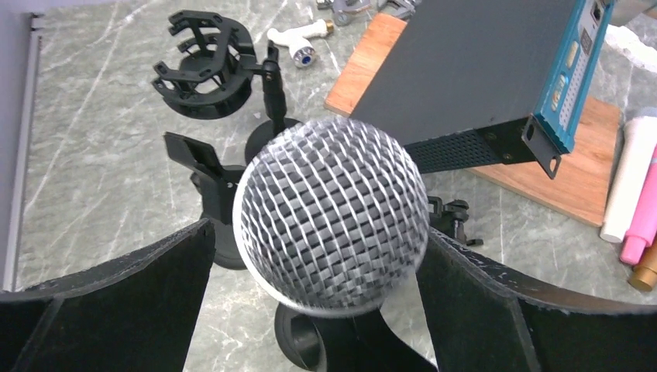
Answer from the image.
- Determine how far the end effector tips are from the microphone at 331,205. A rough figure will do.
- I estimate 5 centimeters.
